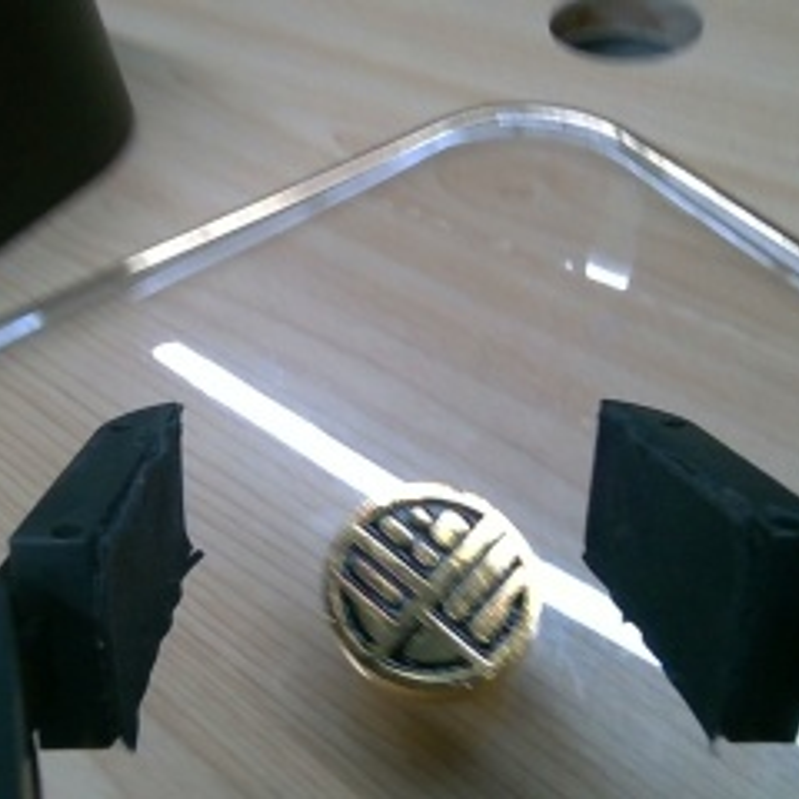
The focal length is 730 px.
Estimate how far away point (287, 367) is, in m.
0.175
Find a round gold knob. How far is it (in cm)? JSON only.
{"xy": [431, 584], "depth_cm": 10.9}
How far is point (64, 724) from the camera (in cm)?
6.8
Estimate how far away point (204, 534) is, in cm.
15.1
